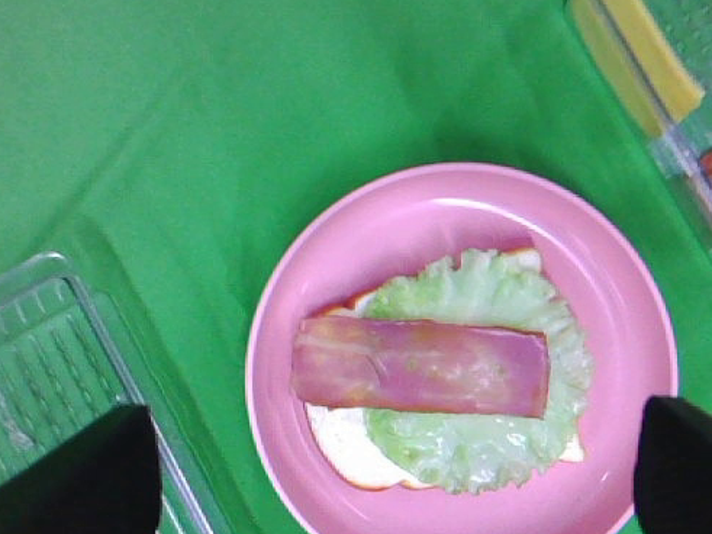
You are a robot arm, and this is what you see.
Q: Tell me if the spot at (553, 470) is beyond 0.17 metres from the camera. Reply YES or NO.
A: YES
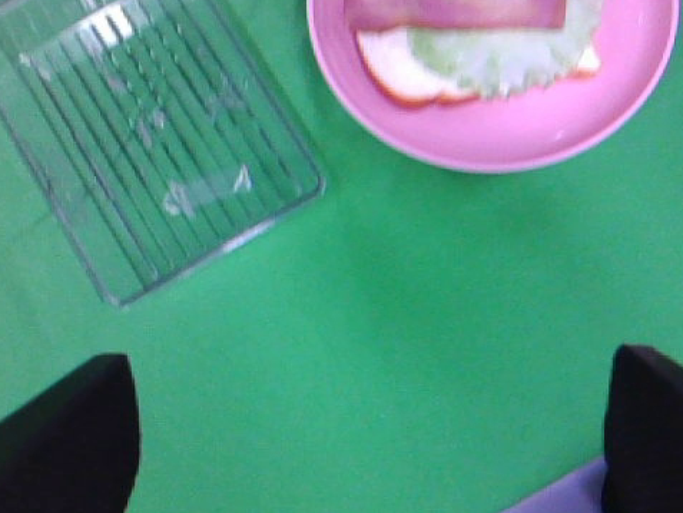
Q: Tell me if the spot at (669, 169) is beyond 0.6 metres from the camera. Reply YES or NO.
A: NO
